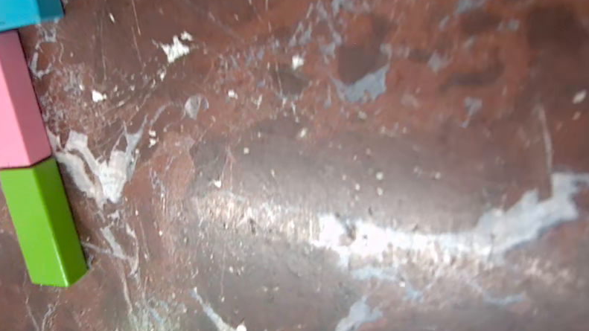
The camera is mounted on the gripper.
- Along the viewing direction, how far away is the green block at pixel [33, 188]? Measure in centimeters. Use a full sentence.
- The distance from the camera to the green block at pixel [33, 188] is 24.5 cm.
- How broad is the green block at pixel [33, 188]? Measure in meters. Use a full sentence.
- To fit around the green block at pixel [33, 188], the fingers should spread 0.031 m.
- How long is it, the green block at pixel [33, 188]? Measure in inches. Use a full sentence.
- The estimate for the length of the green block at pixel [33, 188] is 2.3 in.
